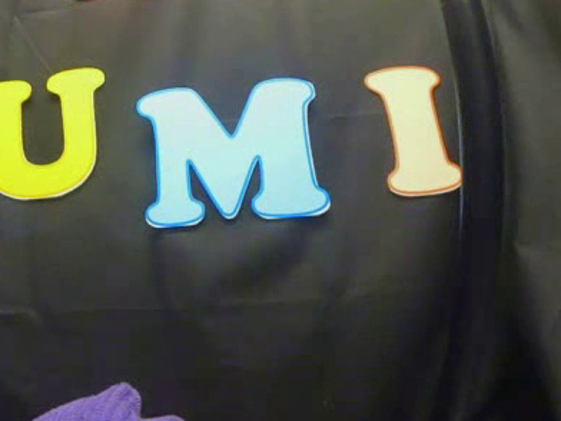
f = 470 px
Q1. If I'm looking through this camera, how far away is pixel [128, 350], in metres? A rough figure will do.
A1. 0.83 m

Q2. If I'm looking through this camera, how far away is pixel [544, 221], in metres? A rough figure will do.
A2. 0.80 m

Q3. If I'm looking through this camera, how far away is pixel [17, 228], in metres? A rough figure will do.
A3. 0.81 m

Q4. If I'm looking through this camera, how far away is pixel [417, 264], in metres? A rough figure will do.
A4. 0.93 m

